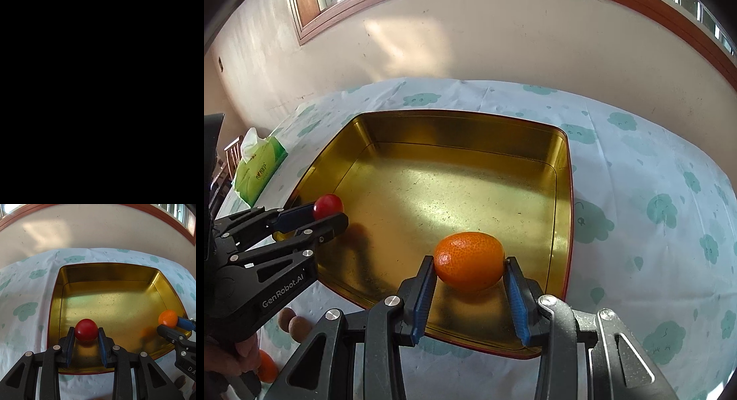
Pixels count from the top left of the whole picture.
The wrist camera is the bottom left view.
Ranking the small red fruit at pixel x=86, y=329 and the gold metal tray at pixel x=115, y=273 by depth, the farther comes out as the gold metal tray.
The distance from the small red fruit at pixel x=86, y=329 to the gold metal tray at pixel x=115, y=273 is 146 mm.
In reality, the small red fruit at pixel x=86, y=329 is 28 mm wide.
